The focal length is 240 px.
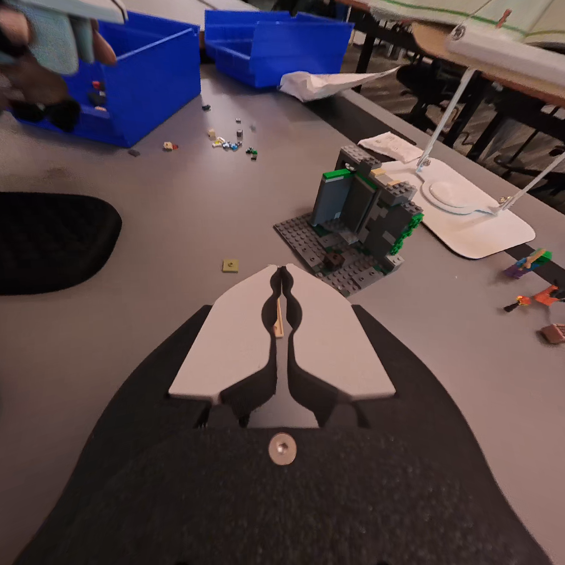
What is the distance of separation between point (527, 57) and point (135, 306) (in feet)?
1.464

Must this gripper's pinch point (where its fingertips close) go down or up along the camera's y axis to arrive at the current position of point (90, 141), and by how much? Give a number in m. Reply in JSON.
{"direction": "up", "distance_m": 0.211}

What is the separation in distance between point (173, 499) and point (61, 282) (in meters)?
0.254

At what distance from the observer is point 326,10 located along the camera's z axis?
9.245 ft

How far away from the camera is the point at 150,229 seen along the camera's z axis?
277 millimetres

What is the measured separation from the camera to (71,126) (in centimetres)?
26.8

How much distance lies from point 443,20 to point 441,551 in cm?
43.5

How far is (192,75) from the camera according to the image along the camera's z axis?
1.527 feet

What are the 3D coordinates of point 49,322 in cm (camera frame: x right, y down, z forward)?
(-19.9, 3.5, 20.3)

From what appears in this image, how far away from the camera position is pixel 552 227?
1.211 feet

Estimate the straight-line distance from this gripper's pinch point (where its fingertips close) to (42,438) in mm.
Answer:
197

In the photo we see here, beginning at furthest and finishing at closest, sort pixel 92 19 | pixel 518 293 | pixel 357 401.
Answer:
pixel 518 293, pixel 92 19, pixel 357 401

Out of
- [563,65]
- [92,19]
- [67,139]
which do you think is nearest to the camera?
[92,19]

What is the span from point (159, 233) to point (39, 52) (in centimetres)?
15.4

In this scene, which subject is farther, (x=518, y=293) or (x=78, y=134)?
(x=78, y=134)

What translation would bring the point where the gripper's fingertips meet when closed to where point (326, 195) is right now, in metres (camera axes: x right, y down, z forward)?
(0.049, -0.089, 0.122)

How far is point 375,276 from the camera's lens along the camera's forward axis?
0.264 metres

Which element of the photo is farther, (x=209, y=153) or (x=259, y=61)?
(x=259, y=61)

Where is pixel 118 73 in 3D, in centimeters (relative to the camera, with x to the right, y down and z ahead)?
(-21.0, -26.8, 30.4)

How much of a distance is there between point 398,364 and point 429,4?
420mm

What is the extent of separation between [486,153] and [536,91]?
0.976m

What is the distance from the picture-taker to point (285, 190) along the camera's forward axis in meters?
0.349

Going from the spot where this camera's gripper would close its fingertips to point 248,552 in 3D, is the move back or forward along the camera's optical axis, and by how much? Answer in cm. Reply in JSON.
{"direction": "back", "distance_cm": 10.7}

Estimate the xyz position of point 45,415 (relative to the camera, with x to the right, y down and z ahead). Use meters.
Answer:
(-0.166, 0.093, 0.166)

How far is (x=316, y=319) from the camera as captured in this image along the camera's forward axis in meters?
0.089

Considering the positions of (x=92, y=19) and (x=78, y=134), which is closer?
(x=92, y=19)

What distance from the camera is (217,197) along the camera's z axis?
0.324 m
